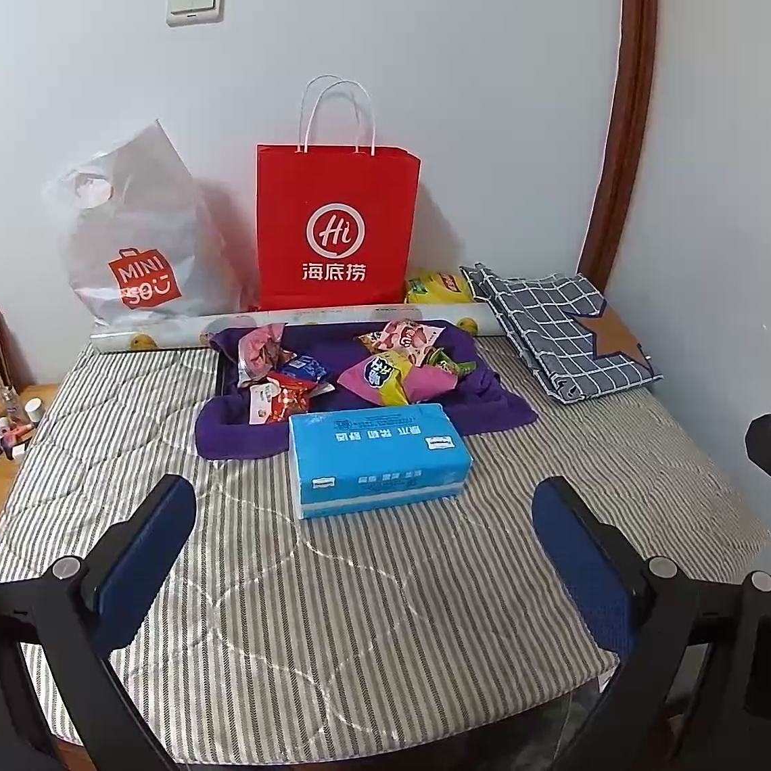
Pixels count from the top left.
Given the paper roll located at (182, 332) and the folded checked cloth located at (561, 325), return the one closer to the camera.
the paper roll
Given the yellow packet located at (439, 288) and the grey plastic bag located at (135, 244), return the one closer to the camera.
the grey plastic bag
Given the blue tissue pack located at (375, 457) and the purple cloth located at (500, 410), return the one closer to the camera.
the blue tissue pack
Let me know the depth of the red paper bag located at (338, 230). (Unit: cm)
approx. 58.5 cm
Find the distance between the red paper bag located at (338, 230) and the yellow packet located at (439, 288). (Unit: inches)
approx. 8.7 in
